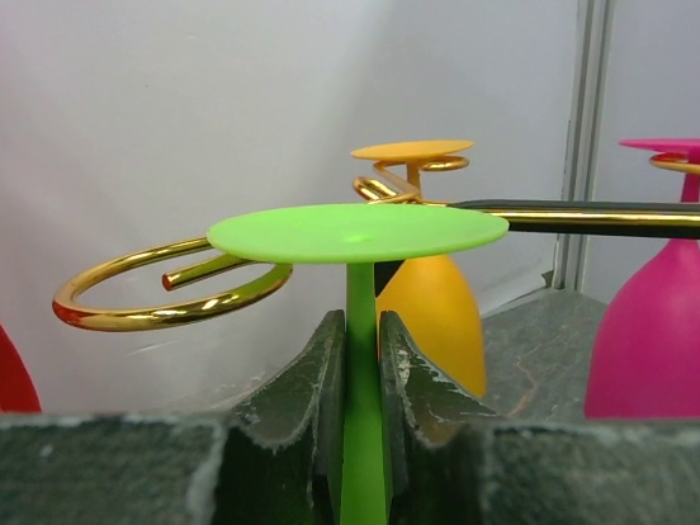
Locate a stem with one point.
362,322
What distance is there between point 429,72 and point 693,12 (millimeters)?
Approx. 310 mm.
how far past point 277,336 is point 495,308, depth-wise
Measure in millimeters.
Approx. 147 mm.
